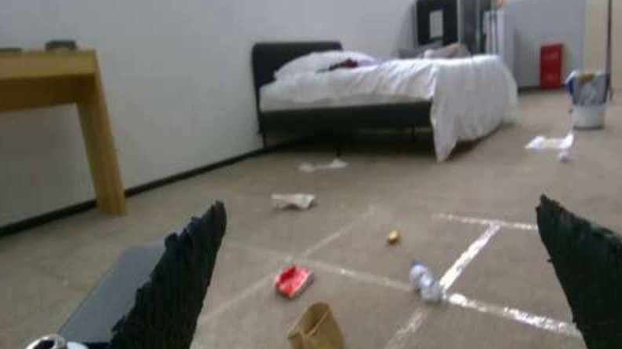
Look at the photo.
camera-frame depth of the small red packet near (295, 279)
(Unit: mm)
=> About 1322 mm from the camera.
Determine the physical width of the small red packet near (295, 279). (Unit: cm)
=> Around 9.5 cm across.
